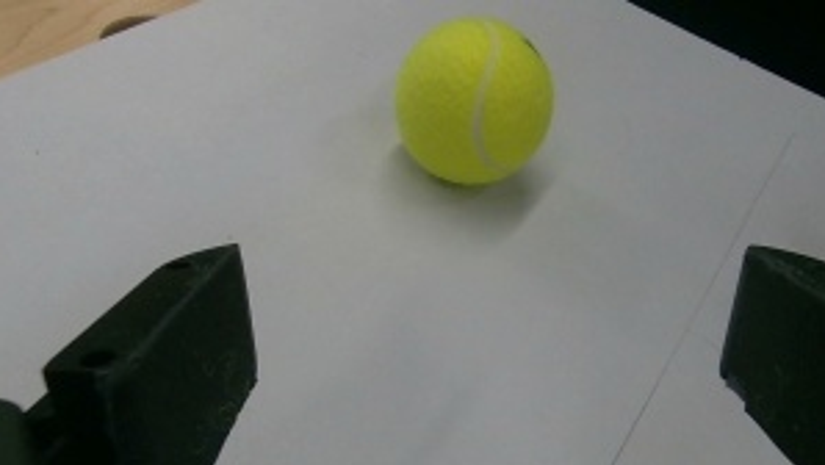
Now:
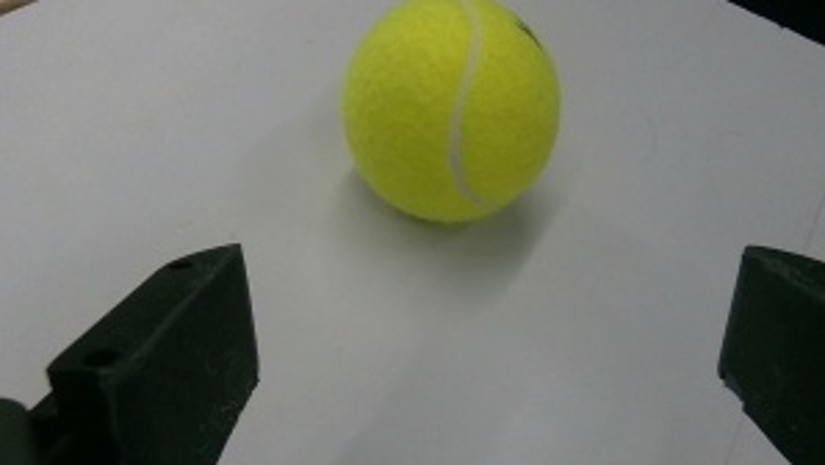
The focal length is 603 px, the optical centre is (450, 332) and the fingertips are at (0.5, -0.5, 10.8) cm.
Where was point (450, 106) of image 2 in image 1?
[474, 93]
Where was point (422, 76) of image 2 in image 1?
[455, 72]
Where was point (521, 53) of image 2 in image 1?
[525, 60]
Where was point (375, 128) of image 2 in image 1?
[420, 109]
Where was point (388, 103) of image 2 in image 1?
[431, 91]
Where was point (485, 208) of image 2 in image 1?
[497, 174]
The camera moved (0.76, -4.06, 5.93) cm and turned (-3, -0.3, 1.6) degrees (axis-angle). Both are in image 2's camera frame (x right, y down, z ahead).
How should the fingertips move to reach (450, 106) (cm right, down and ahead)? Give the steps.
In image 1: (474, 93)
Lens distortion: small
Corrected for the turn = (474, 93) rotated by (3, 0.3, -1.6) degrees = (470, 55)
Disparity in y = 55 - 106 = -51 px
Pixels from centre = 55 - 332 = -277 px
Depth = (focal length * move down - pixels from centre * move ahead) / disparity = (603 * (-4.06) - (-277) * 5.93) / (-51) = (-2448.18 - (-1642.61)) / (-51) = -805.57 / (-51) = 15.8 cm
Right of the camera = (x - centre x) * depth / focal length = (450 - 450) * 15.8 / 603 = 0.0 cm
Down from the camera = (y - centre y) * depth / focal length = (106 - 332) * 15.8 / 603 = -5.9 cm
From the fingertips = (right, down, depth) - fingertips = (0.0, -5.9, 15.8) - (0.5, -0.5, 10.8) = (-0.5, -5.4, 5.0) cm
Would the fingertips close on that exact spot? no
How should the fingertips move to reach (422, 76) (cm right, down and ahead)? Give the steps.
In image 1: (455, 72)
Lens distortion: small
Corrected for the turn = (455, 72) rotated by (3, 0.3, -1.6) degrees = (450, 34)
Disparity in y = 34 - 76 = -42 px
Pixels from centre = 34 - 332 = -298 px
Depth = (focal length * move down - pixels from centre * move ahead) / disparity = (603 * (-4.06) - (-298) * 5.93) / (-42) = (-2448.18 - (-1767.14)) / (-42) = -681.04 / (-42) = 16.2 cm
Right of the camera = (x - centre x) * depth / focal length = (422 - 450) * 16.2 / 603 = -0.8 cm
Down from the camera = (y - centre y) * depth / focal length = (76 - 332) * 16.2 / 603 = -6.9 cm
From the fingertips = (right, down, depth) - fingertips = (-0.8, -6.9, 16.2) - (0.5, -0.5, 10.8) = (-1.3, -6.4, 5.4) cm
Would the fingertips close on that exact spot? no
